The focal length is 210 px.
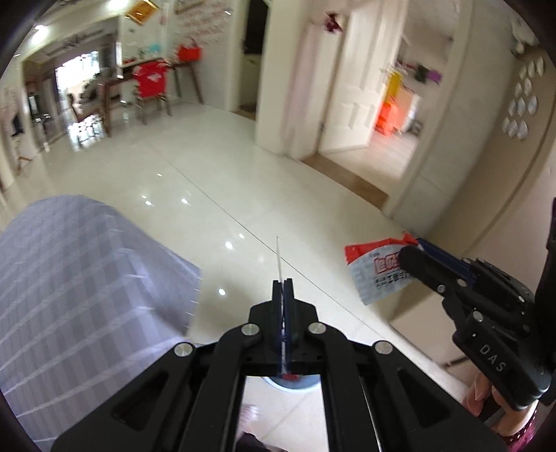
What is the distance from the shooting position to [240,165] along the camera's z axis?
1.51 m

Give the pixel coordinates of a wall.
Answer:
(493, 181)

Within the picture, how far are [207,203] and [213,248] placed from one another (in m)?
0.33

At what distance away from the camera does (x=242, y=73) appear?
202.8cm

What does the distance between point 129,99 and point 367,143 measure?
12.732 feet

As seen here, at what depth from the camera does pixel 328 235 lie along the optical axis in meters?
1.17

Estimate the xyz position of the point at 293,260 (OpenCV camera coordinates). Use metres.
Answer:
(0.062, 0.132, 1.033)

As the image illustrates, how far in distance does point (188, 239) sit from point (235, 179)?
0.56 m

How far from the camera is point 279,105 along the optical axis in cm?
137.4

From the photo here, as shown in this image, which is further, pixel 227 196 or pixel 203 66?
pixel 203 66

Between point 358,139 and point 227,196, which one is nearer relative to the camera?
point 227,196

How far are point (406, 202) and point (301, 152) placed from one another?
2.992 ft

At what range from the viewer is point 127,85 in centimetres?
224.2

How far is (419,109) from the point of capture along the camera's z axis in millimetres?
2810

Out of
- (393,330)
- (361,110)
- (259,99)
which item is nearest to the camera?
(393,330)

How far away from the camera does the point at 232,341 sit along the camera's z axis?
0.07 m

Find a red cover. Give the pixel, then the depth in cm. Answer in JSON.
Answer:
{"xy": [151, 80], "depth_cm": 161.0}

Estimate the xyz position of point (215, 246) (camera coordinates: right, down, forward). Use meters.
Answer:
(-0.323, 0.066, 1.021)

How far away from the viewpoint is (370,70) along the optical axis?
133.6 centimetres
